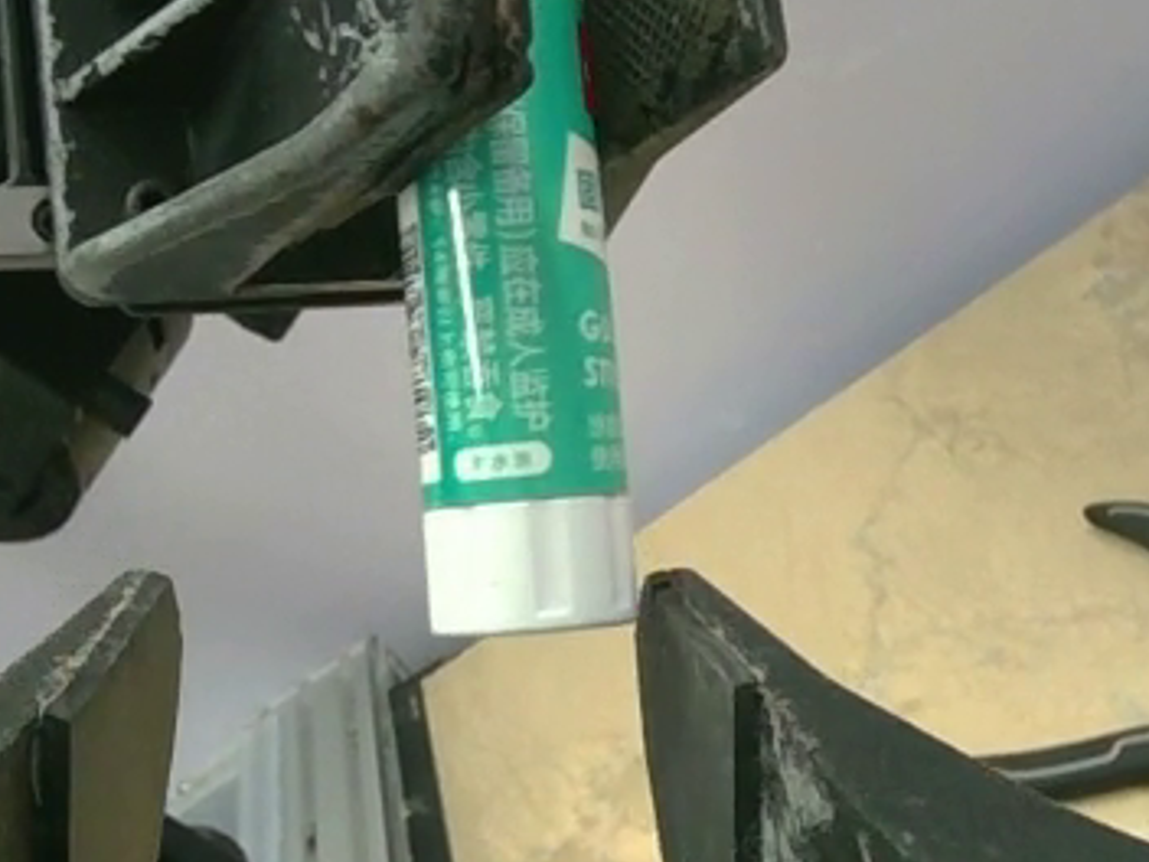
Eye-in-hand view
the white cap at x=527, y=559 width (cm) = 1
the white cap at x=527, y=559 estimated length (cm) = 2
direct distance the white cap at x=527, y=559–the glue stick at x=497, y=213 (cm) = 3
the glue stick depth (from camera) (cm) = 13
